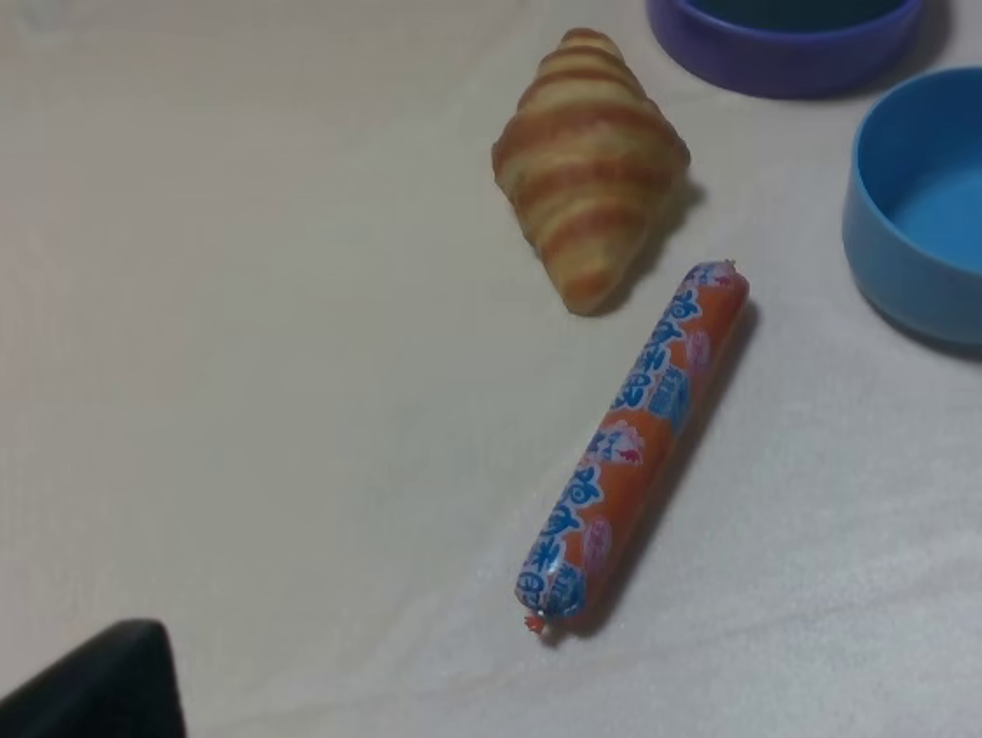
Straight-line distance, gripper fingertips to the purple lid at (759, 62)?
approx. 43.3 centimeters
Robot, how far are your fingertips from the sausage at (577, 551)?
approx. 23.8 centimeters
